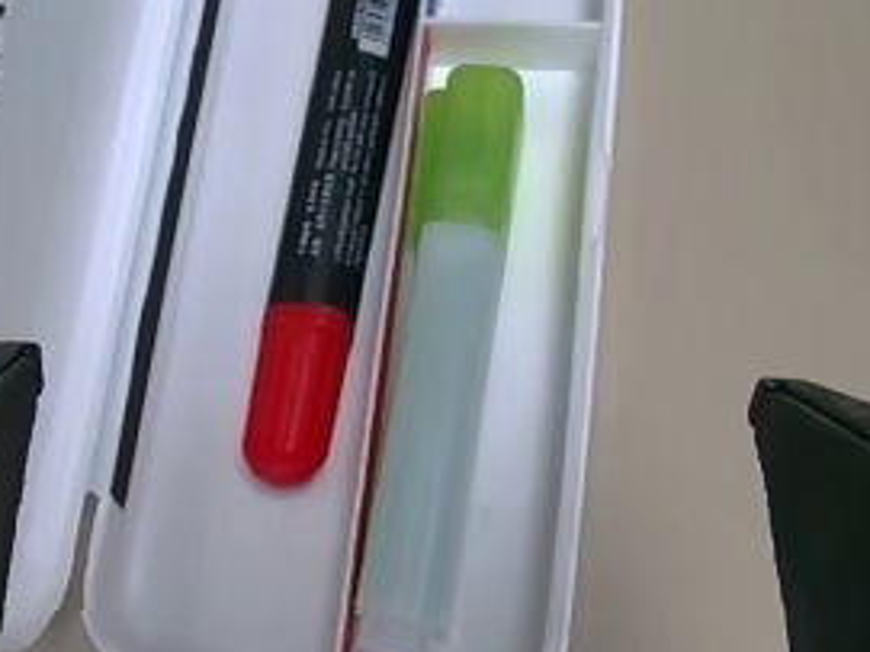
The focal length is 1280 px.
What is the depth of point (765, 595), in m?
0.222
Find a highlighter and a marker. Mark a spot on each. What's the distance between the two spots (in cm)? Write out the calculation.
Highlighter: pixel (454, 358), depth ≈ 23.0 cm
Marker: pixel (332, 194), depth ≈ 24.6 cm
Difference across the image ≈ 3.8 cm
Depth difference = 24.6 − 23.0 = 1.6 cm
Distance = √(difference across the image² + depth difference²) = √(3.8² + 1.6²) = 4.1 cm
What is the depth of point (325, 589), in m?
0.234
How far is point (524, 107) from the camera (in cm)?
25.9
